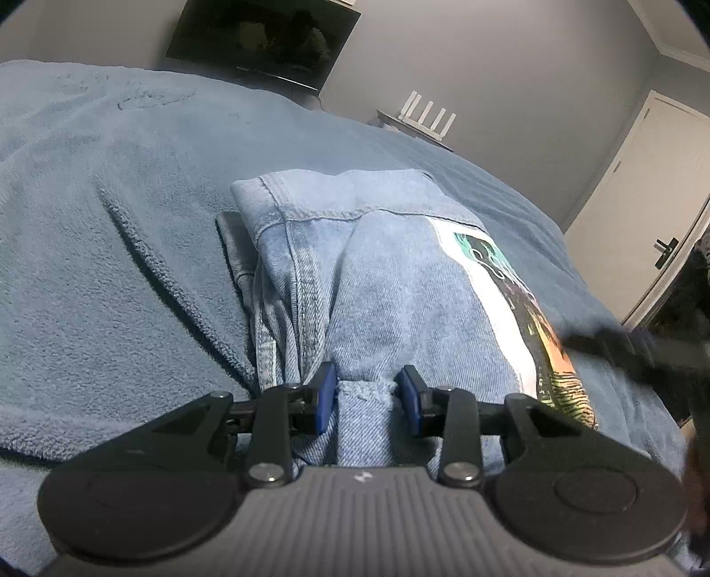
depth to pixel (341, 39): 121.6 centimeters
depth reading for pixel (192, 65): 115.1 centimeters
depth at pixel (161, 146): 26.4 centimeters
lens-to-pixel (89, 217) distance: 16.3 centimeters
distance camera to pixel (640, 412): 38.0 centimeters
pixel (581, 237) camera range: 221.5 centimeters
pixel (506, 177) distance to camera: 200.3 centimeters
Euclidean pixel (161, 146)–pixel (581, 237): 276.9 centimeters
